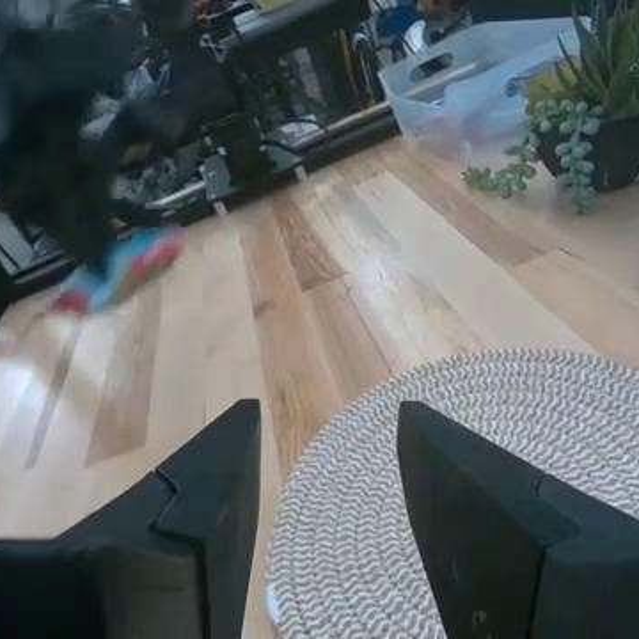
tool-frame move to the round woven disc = 127 mm to the right, then 70 mm down, then 119 mm forward.
